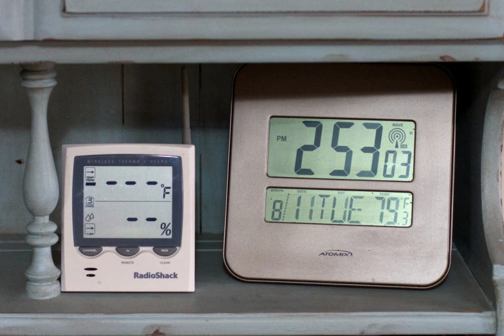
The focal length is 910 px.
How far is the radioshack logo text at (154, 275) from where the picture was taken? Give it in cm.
68.9 cm
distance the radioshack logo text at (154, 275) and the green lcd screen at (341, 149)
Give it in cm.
17.4 cm
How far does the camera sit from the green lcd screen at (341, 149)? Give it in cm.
70.9 cm
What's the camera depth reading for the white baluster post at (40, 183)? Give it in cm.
65.8 cm
